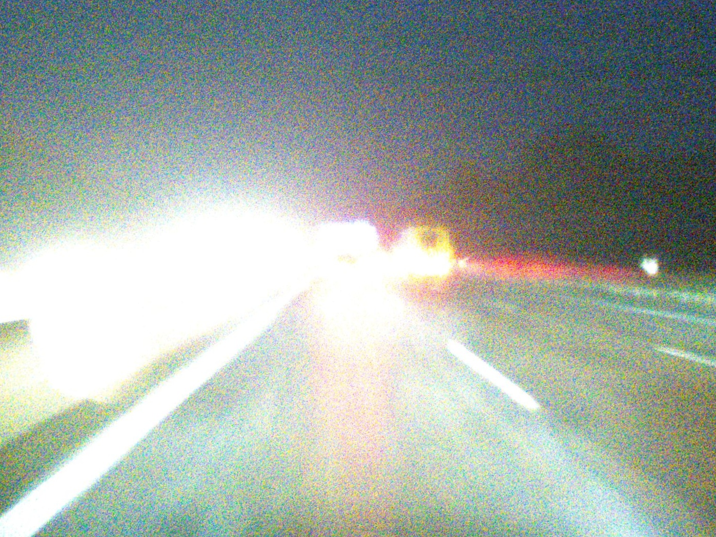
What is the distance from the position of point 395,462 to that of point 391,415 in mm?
1980

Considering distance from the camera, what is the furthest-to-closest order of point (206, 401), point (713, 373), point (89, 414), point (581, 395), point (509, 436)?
point (713, 373)
point (581, 395)
point (206, 401)
point (89, 414)
point (509, 436)

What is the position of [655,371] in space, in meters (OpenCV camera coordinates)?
(4.29, 1.41, 11.93)

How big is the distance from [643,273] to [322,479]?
30.8 metres

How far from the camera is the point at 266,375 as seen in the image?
35.1 feet

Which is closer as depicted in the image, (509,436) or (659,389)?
(509,436)

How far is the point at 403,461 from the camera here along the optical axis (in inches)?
249

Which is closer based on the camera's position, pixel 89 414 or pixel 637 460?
pixel 637 460

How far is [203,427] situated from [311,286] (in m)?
21.5

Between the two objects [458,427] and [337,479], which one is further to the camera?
[458,427]

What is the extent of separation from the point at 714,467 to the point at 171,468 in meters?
4.05

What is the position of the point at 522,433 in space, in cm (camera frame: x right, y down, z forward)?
(146, 140, 742)

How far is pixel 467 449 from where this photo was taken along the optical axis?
680cm

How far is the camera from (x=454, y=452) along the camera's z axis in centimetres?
663

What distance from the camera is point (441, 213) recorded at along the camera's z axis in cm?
6958

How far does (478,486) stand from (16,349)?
4.39 m

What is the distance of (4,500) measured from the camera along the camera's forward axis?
5315mm

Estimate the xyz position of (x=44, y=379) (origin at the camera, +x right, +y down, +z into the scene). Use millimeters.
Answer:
(-3068, 1034, 8115)

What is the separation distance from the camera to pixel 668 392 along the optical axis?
9748 millimetres

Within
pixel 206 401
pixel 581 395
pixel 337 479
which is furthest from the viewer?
pixel 581 395

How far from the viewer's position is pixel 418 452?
6.69 meters

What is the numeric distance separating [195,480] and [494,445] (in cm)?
251

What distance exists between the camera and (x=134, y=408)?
808cm
